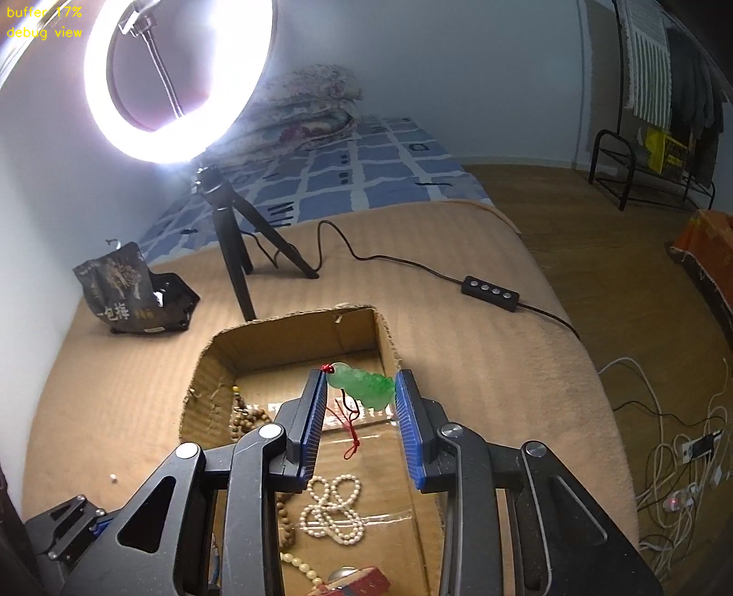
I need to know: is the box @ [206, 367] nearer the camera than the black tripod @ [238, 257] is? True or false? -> true
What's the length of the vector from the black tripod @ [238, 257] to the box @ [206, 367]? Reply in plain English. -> The segment joining the black tripod @ [238, 257] and the box @ [206, 367] has a length of 0.130 meters.
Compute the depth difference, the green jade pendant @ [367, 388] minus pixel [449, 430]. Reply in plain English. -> The extra depth of the green jade pendant @ [367, 388] over pixel [449, 430] is 0.040 meters.
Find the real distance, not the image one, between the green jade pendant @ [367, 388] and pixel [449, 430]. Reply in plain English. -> The estimated distance from pixel [449, 430] to the green jade pendant @ [367, 388] is 0.046 meters.
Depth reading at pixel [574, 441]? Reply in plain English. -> The camera sees pixel [574, 441] at a depth of 0.175 meters.
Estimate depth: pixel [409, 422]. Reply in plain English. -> From the viewpoint of this photo, pixel [409, 422] is 0.082 meters away.
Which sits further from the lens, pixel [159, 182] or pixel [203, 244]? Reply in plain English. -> Of pixel [203, 244] and pixel [159, 182], the one farther from the camera is pixel [159, 182].
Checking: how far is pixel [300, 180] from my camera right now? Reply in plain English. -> Pixel [300, 180] sits 0.693 meters from the camera.
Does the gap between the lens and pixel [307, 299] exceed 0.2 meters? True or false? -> true
